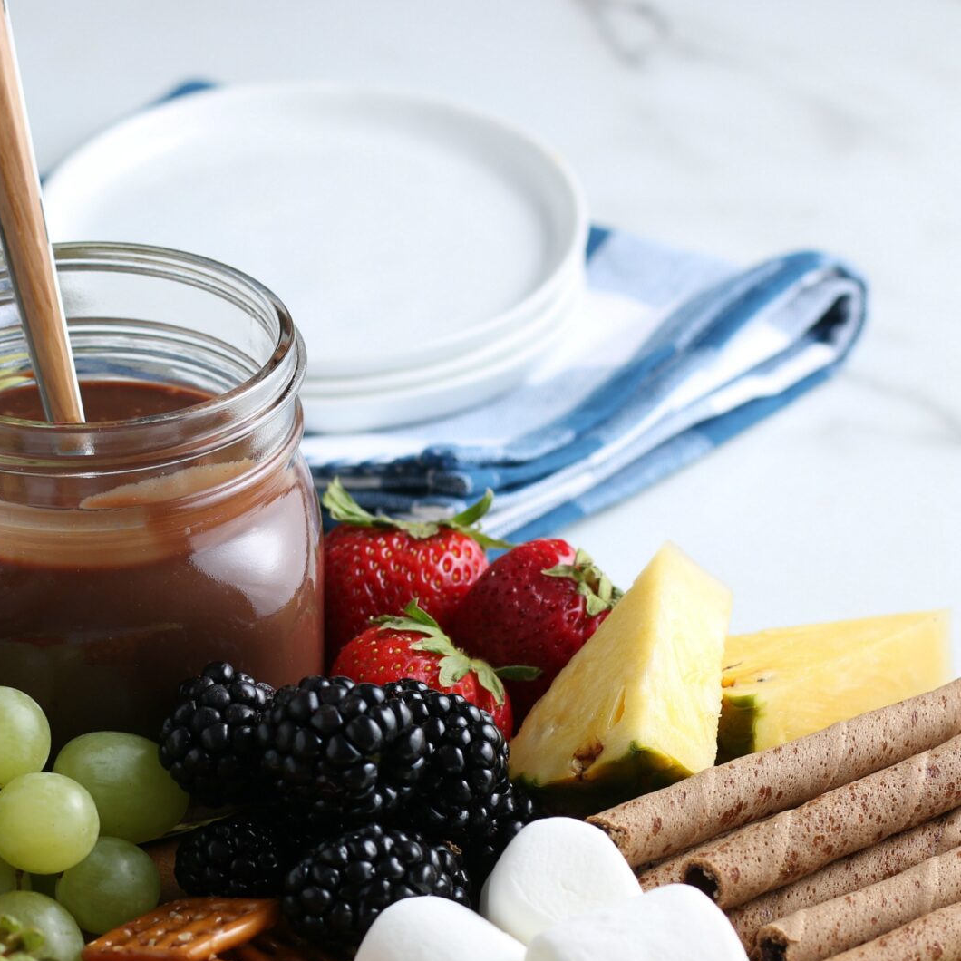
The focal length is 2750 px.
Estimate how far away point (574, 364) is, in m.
0.707
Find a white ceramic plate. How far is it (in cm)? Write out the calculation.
Location: (342, 215)
Edges: (65, 162), (582, 257)
Size in pixels = sqrt((582 - 65)^2 + (257 - 162)^2) = 526 px
Physical size ≈ 14.4 cm
Depth = focal length * physical size / size in pixels = 2750 * 14.4 / 526 = 75.3 cm
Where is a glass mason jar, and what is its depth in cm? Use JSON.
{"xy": [94, 494], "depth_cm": 48.5}
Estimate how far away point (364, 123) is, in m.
0.793
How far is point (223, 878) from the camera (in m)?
0.485
